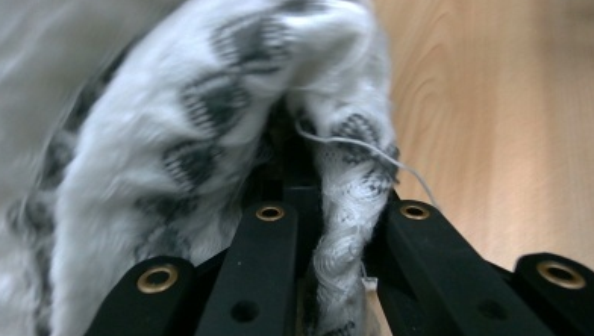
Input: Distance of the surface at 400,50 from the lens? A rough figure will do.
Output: Close to 22 centimeters.
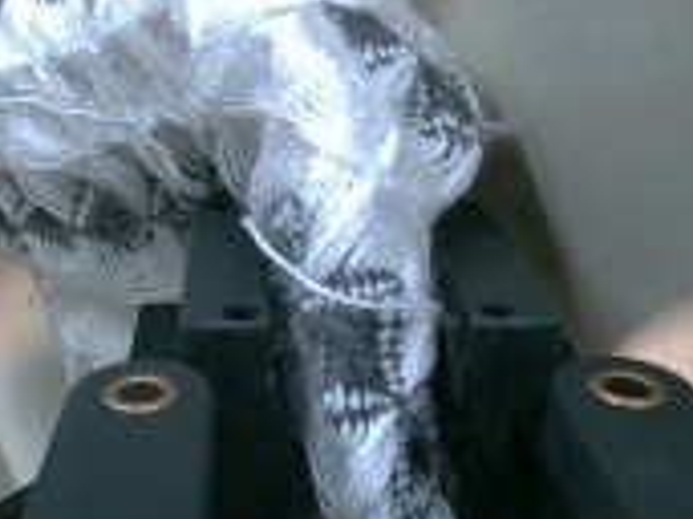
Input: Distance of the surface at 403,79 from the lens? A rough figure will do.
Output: Close to 9 centimeters.
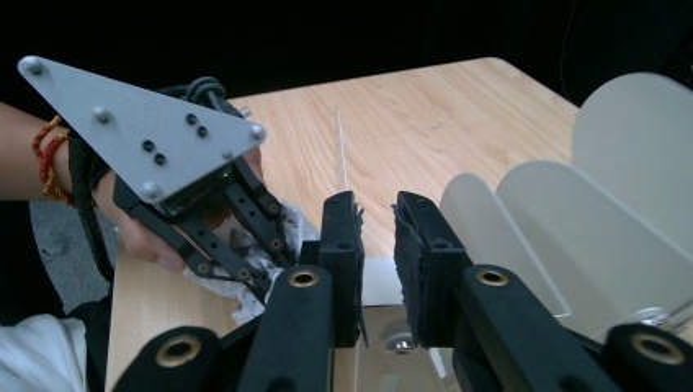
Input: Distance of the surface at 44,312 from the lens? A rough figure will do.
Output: Close to 36 centimeters.
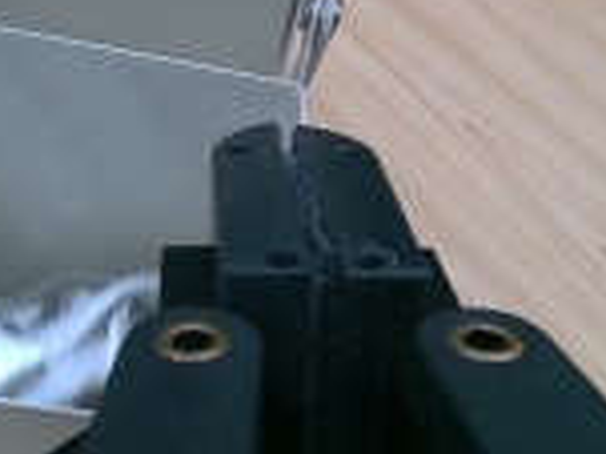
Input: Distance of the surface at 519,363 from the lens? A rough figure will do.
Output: Close to 7 centimeters.
